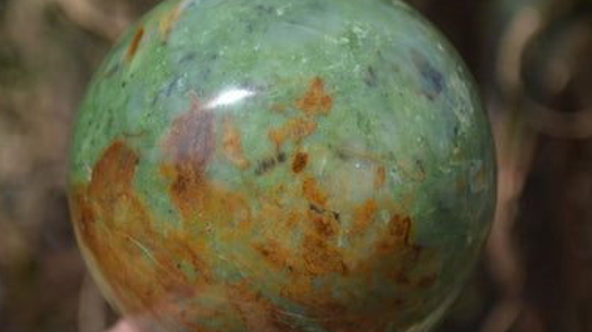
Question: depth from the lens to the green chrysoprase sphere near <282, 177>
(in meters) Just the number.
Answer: 0.227

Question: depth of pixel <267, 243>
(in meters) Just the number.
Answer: 0.229

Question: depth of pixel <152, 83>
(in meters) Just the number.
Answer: 0.237

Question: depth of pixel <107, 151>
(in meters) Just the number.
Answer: 0.240

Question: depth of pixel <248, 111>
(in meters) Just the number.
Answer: 0.228

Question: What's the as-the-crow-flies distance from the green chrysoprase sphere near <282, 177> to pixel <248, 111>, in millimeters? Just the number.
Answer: 13

